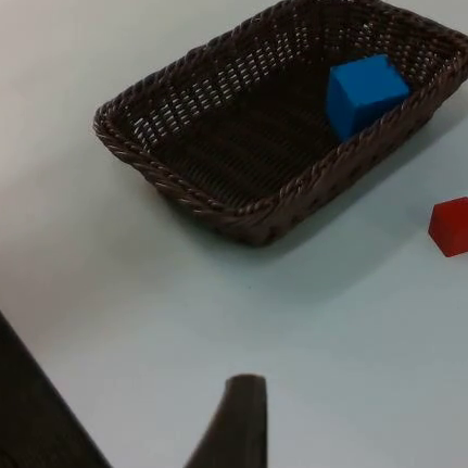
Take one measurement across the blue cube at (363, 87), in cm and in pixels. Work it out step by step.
Physical size ≈ 6.5 cm
Opposite edges: (327, 112), (393, 68)
Size in pixels = √((393 − 327)² + (112 − 68)²) = 79 px
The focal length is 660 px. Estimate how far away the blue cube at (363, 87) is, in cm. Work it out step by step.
Depth = focal length × physical size / size in pixels = 660 × 6.5 / 79 = 54.3 cm
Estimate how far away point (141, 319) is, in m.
0.475
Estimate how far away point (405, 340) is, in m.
0.452
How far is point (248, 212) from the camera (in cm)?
44.7
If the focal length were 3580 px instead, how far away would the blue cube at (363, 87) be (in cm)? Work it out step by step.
Depth = focal length × physical size / size in pixels = 3580 × 6.5 / 79 = 294.6 cm
